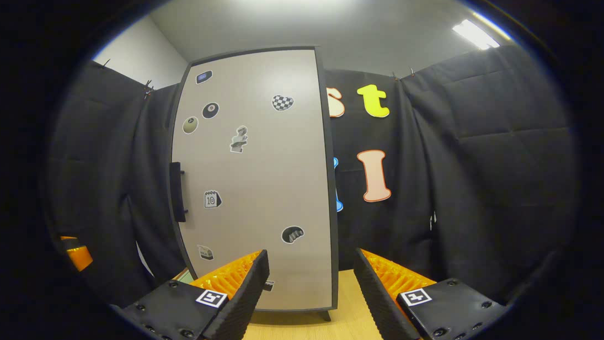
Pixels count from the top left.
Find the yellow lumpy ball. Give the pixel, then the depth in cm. The camera can't see the yellow lumpy ball from here.
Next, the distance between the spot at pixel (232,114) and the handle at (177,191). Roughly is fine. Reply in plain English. Around 23cm.
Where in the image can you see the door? (254,181)
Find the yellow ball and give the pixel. I can't tell, because I don't see any yellow ball.
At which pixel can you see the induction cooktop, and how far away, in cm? I'd need a view that shows the induction cooktop, and this one doesn't.
